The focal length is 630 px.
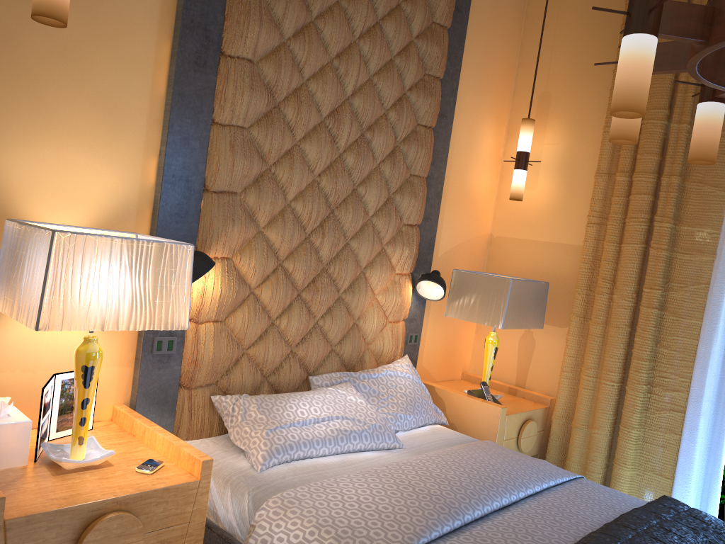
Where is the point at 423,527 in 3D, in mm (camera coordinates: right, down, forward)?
(208, 833, 2160)

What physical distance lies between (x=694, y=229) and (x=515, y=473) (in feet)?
5.73

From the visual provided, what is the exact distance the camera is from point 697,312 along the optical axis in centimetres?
342

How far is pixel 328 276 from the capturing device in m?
3.31

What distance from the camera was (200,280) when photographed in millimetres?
2756

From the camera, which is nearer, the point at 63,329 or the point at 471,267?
the point at 63,329

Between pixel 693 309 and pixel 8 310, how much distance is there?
3268 mm

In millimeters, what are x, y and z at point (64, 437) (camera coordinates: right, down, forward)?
(-1126, 575, 2373)

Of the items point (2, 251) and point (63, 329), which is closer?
point (63, 329)

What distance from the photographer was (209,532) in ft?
8.02

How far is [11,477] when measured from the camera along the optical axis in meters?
1.98

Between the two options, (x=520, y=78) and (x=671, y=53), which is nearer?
(x=671, y=53)

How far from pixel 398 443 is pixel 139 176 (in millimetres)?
1683

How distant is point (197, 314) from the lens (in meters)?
2.78

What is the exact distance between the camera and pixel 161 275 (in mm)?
2067

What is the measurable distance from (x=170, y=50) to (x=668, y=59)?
73.5 inches

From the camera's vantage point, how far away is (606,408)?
366 cm

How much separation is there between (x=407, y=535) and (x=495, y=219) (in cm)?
283

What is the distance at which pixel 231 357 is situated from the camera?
2.92 metres

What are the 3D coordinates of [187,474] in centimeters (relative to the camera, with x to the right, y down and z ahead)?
(-61, 66, 219)

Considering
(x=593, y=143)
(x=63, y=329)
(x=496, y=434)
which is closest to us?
(x=63, y=329)

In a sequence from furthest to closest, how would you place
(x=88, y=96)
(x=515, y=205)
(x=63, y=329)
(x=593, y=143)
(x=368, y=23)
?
1. (x=515, y=205)
2. (x=593, y=143)
3. (x=368, y=23)
4. (x=88, y=96)
5. (x=63, y=329)

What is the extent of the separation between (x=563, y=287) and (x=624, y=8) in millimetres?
1779
